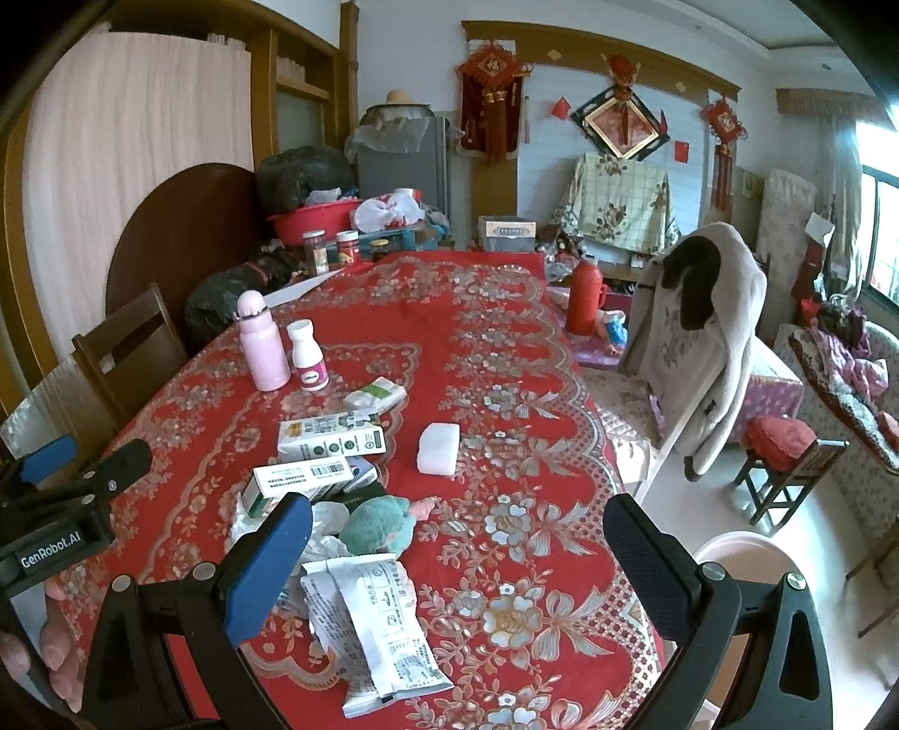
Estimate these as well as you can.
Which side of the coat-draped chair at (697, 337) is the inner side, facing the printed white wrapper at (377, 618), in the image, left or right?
Left.
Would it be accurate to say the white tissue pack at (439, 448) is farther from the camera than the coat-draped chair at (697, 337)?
No.
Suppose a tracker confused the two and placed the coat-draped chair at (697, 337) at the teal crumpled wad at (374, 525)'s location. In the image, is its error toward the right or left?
Left.
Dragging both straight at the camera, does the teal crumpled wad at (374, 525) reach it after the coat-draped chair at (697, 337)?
No.
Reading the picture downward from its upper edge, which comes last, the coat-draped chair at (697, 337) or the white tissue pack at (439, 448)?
The white tissue pack.
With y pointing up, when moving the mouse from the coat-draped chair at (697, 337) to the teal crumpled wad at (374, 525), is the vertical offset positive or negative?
Negative.
